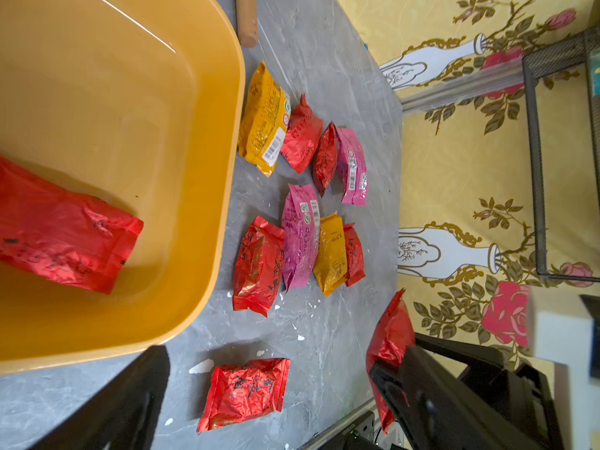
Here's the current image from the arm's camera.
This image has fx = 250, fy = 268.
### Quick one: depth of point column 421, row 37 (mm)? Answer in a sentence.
Point column 421, row 37 has a depth from the camera of 595 millimetres.

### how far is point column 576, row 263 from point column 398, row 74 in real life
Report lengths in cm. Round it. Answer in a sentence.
Going straight from point column 398, row 74 to point column 576, row 263 covers 56 centimetres.

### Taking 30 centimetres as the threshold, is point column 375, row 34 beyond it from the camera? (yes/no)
Yes

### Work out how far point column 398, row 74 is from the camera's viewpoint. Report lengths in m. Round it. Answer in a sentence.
Point column 398, row 74 lies at roughly 0.71 metres from the camera.

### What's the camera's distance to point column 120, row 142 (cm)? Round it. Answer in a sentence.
From the viewpoint of this photo, point column 120, row 142 is 19 centimetres away.

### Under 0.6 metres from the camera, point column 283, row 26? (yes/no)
Yes

